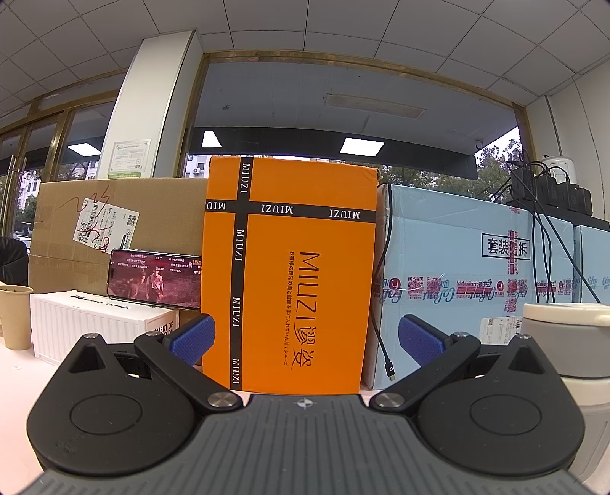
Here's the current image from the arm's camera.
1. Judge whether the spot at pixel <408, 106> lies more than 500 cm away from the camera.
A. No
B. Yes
A
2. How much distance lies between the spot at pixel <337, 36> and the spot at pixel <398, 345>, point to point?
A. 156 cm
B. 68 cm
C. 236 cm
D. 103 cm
C
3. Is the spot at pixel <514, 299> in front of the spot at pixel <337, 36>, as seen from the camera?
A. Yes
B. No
A
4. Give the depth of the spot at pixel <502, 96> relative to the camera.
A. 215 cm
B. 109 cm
A
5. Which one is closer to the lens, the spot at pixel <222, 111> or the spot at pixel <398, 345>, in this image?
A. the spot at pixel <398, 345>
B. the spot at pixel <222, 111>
A
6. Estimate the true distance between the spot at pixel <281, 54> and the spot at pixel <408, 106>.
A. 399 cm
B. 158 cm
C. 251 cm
B
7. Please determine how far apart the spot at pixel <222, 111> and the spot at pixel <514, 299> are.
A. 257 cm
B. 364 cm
B
